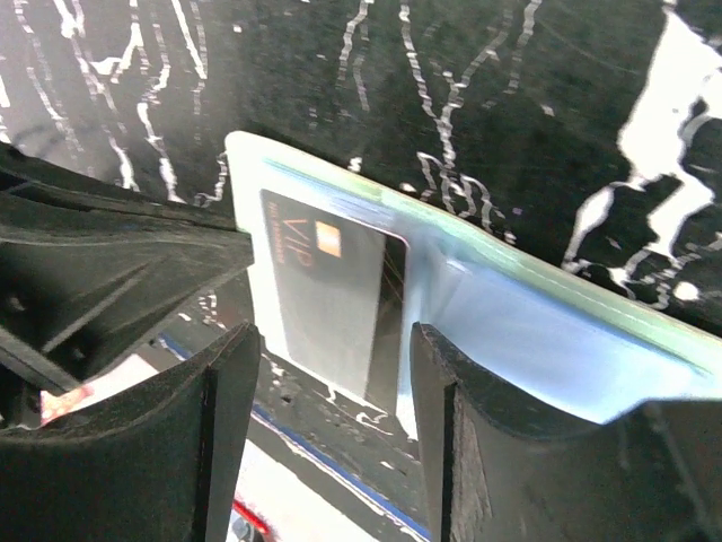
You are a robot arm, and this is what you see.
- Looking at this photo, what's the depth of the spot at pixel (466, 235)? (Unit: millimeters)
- Roughly 134 millimeters.
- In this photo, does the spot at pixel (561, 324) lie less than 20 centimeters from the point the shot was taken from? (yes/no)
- Yes.
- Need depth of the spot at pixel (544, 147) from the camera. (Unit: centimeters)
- Roughly 10.9 centimeters.
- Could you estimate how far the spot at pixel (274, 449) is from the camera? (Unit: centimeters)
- Roughly 32.7 centimeters.
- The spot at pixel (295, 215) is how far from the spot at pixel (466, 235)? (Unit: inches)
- Roughly 2.4 inches.
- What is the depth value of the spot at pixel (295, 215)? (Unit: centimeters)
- Roughly 16.5 centimeters.
